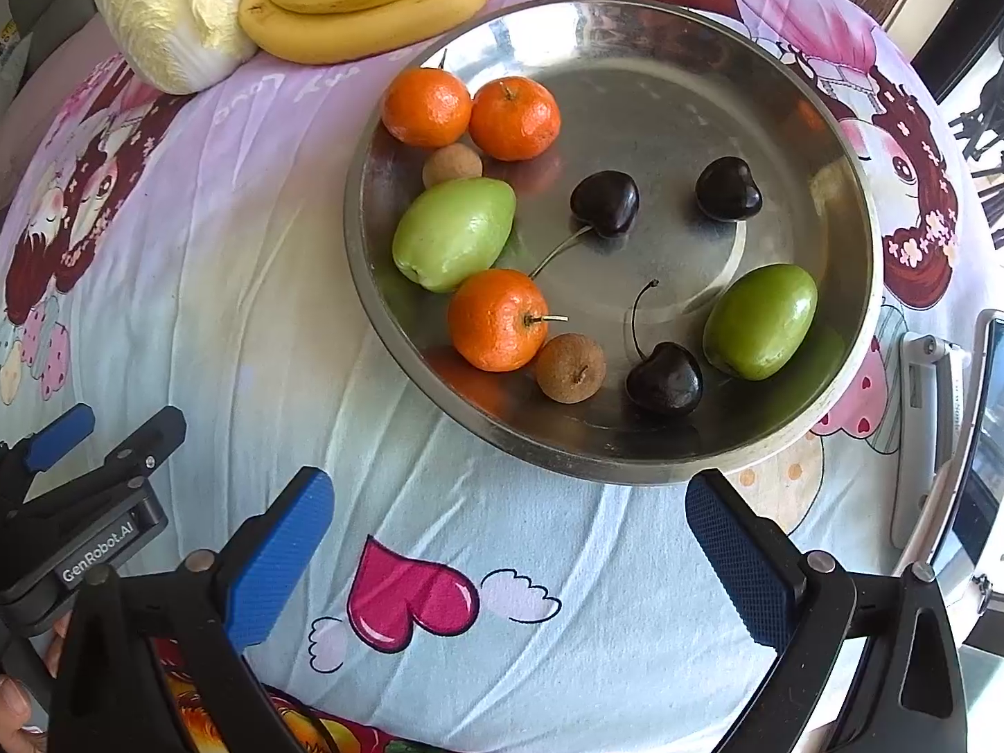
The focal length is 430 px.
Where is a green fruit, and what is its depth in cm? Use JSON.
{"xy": [457, 227], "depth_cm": 14.7}
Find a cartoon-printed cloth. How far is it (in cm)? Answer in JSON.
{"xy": [481, 600], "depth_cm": 14.4}
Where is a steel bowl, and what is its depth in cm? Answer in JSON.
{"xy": [657, 93], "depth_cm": 18.8}
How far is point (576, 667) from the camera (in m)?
0.133
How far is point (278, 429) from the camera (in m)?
0.166
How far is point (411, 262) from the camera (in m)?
0.149
